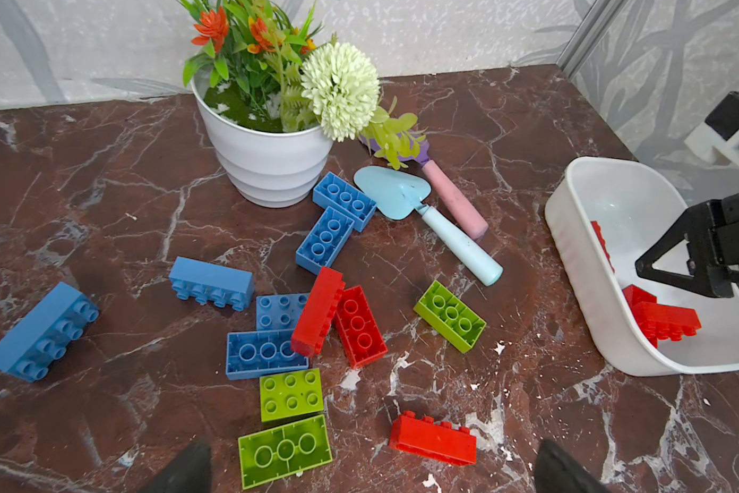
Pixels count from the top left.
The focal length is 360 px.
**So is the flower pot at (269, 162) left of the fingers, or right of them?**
Left.

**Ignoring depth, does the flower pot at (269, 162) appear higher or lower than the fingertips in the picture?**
Higher.

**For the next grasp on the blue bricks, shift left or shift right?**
Left.

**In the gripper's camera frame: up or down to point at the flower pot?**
Up.

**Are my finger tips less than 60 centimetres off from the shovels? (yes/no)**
Yes.

